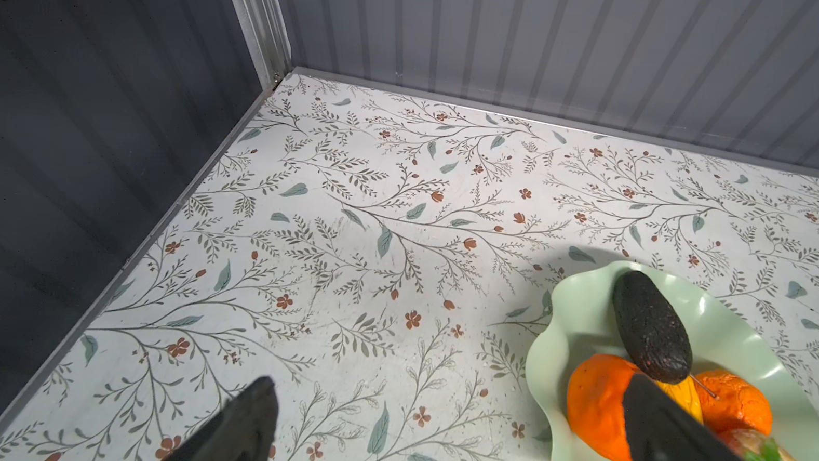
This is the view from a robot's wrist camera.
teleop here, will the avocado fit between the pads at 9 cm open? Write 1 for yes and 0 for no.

1

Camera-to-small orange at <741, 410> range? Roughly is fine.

27 cm

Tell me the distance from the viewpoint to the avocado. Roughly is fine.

28 cm

